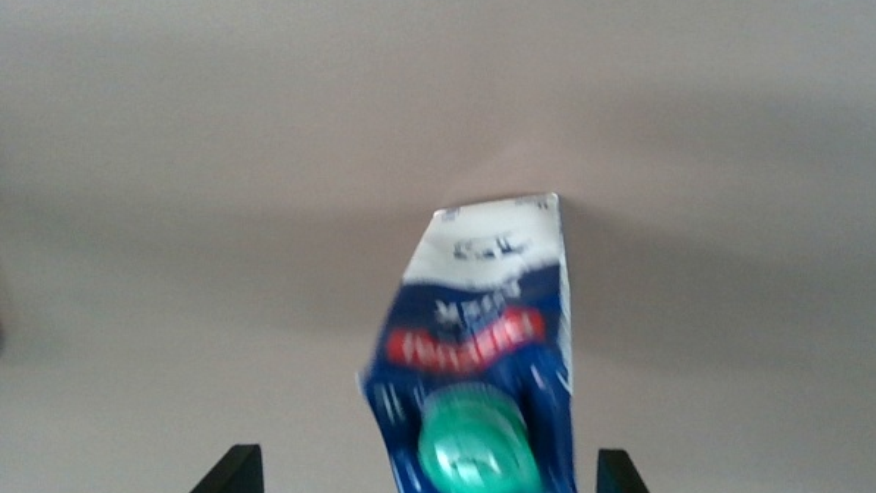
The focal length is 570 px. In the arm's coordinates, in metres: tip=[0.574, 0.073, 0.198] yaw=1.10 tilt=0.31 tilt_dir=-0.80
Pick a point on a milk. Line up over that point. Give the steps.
Milk: pixel (484, 342)
Spot straight below the gripper: (443, 426)
Gap right in the image ~ 0.010 m
Gap up in the image ~ 0.007 m
Image right, in the arm's axes = (cos(yaw), sin(yaw)) = (cos(1.10), sin(1.10)) = (0.454, 0.891)
Image up, in the arm's axes = (-sin(yaw), cos(yaw)) = (-0.891, 0.454)
Move = gap right * image right + gap up * image up = 0.010 * (0.454, 0.891) + 0.007 * (-0.891, 0.454) = (-0.002, 0.012) m
New position = tip + move = (0.574, 0.073) + (-0.002, 0.012) = (0.572, 0.085) m
Distance to move = sqrt((-0.002)**2 + 0.012**2) = 0.012 m
Already lined up (within 0.02 m)? 0.012 < 0.02, so yes
